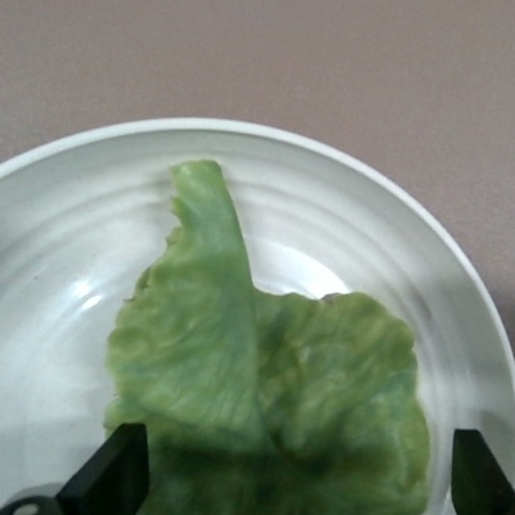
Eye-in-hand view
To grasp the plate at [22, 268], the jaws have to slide left.
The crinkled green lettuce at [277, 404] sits 1.9 cm from the gripper's fingertips.
